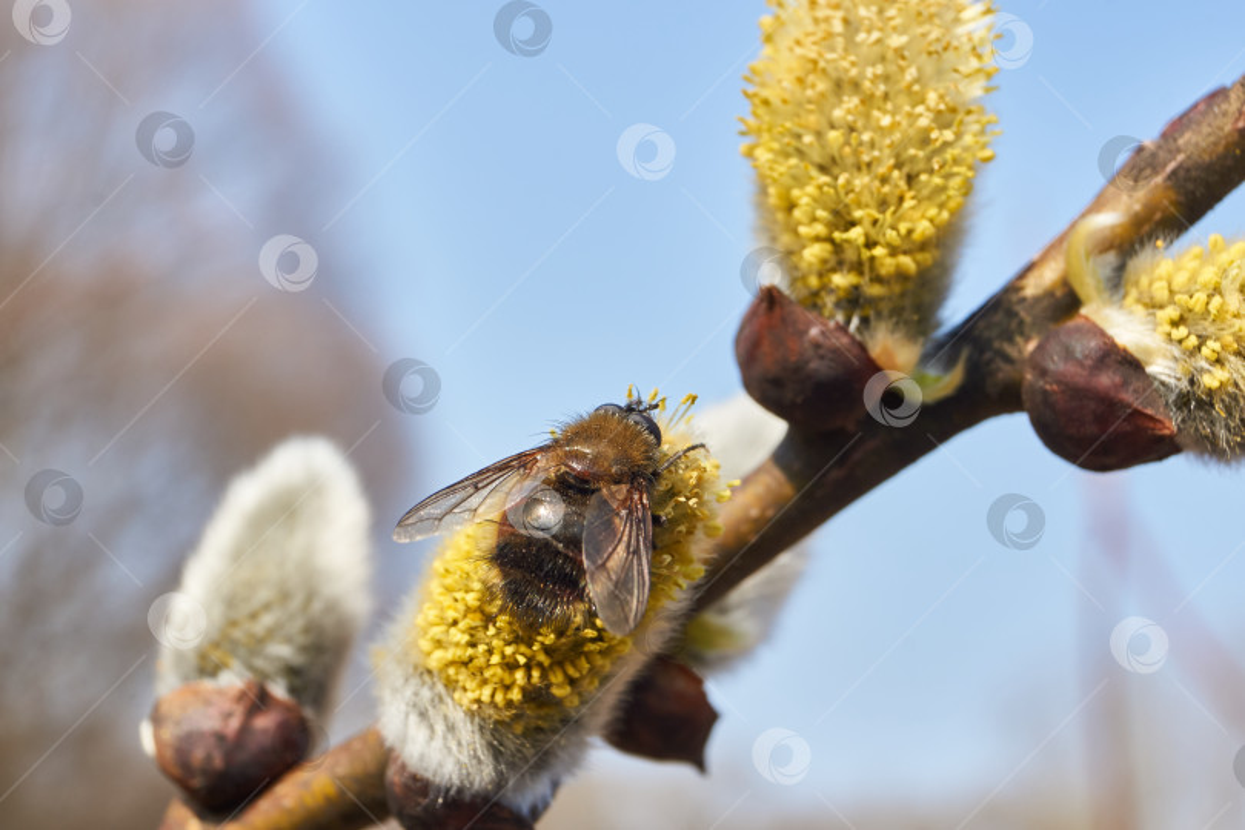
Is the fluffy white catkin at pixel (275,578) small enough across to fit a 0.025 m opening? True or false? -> True
